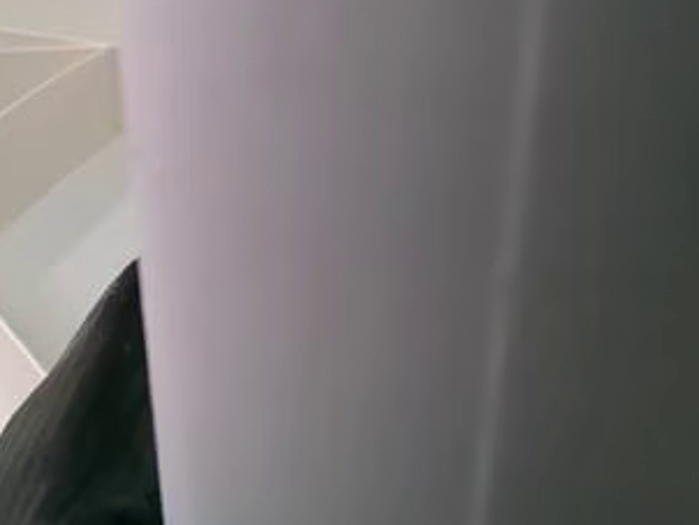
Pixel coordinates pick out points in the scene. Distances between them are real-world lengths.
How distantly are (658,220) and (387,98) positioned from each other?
0.02m

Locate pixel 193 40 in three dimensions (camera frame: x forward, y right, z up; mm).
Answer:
(56, -10, 14)

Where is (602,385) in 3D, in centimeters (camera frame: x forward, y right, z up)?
(5.6, 1.5, -0.7)

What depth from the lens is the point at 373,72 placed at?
0.163 feet

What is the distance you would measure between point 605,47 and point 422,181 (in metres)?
0.01

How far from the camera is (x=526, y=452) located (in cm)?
5.8

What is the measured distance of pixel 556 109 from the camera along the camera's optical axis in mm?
48

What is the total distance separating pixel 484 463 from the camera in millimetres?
59

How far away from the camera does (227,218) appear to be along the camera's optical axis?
0.06 metres

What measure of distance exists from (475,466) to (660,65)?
0.03 metres

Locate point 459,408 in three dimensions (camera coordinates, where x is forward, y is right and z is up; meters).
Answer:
(0.058, 0.007, -0.009)

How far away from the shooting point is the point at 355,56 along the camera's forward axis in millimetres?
50

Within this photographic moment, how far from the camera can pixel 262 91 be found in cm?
5.4

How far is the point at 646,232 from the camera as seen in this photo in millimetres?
51

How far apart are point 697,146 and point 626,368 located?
0.01 meters

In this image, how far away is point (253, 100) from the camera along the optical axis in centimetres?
5.4

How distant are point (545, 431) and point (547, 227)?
0.01 m
